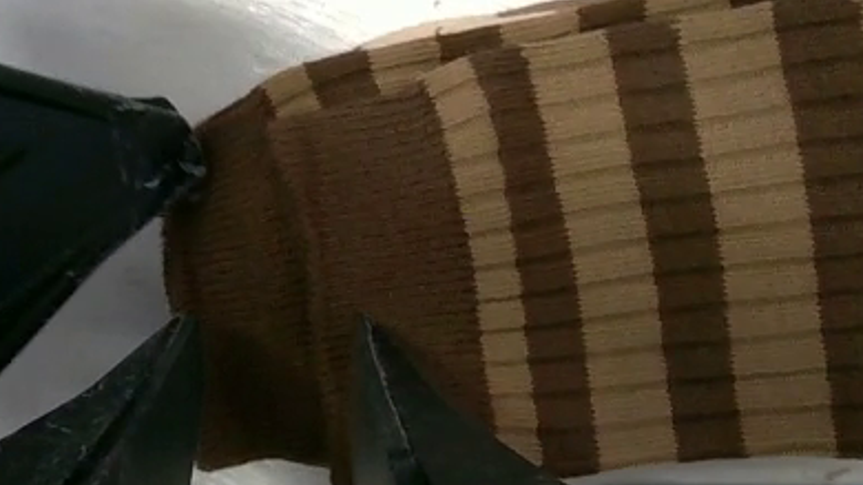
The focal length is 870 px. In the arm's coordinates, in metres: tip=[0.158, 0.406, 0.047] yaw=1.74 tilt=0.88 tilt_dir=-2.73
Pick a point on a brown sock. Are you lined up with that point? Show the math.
Brown sock: at (233, 255)
Going straight down, the gripper lands at: (298, 330)
Gap right in the image ≈ -0.014 m
Gap up in the image ≈ 0.015 m
Image right, in the arm's axes = (cos(yaw), sin(yaw)) = (cos(1.74), sin(1.74)) = (-0.168, 0.986)
Image up, in the arm's axes = (-sin(yaw), cos(yaw)) = (-0.986, -0.168)
Move = gap right * image right + gap up * image up = -0.014 * (-0.168, 0.986) + 0.015 * (-0.986, -0.168) = (-0.012, -0.016) m
Goal = tip + move = (0.158, 0.406) + (-0.012, -0.016) = (0.146, 0.390) m
Length of the move = sqrt((-0.012)^2 + (-0.016)^2) = 0.02000 m
Lined up (within 0.02 m)? 0.02000 >= 0.02, so no
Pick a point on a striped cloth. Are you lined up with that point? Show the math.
Striped cloth: at (676, 222)
Going straight down, the gripper lands at: (298, 330)
Gap right in the image ≈ 0.066 m
Gap up in the image ≈ 0.021 m
Image right, in the arm's axes = (cos(yaw), sin(yaw)) = (cos(1.74), sin(1.74)) = (-0.168, 0.986)
Image up, in the arm's axes = (-sin(yaw), cos(yaw)) = (-0.986, -0.168)
Move = gap right * image right + gap up * image up = 0.066 * (-0.168, 0.986) + 0.021 * (-0.986, -0.168) = (-0.032, 0.062) m
Goal = tip + move = (0.158, 0.406) + (-0.032, 0.062) = (0.126, 0.468) m
Length of the move = sqrt((-0.032)^2 + 0.062^2) = 0.070 m
Lined up (within 0.02 m)? 0.070 >= 0.02, so no
